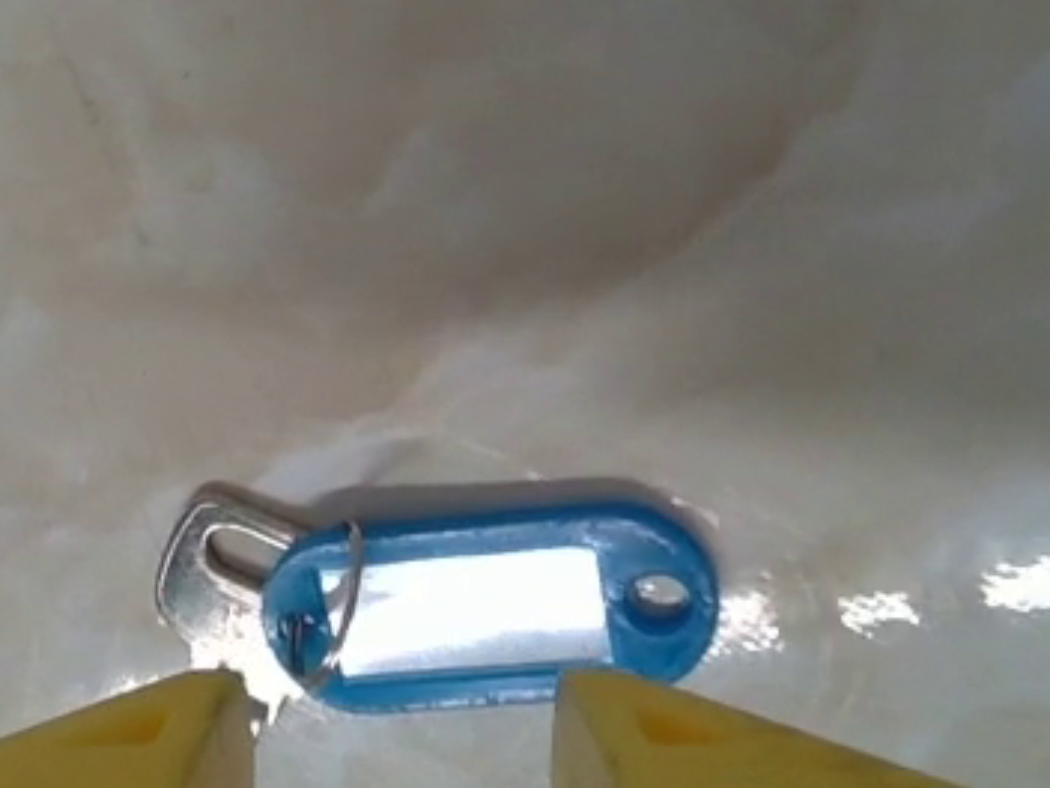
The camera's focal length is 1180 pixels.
Operator: Could you estimate how far the blue plastic tag is from the camera, in cm? Digits only.
Robot: 13
Operator: Please estimate the real-world length of the blue plastic tag, taking its longest visible dimension. In cm, please. Digits only.
Robot: 5
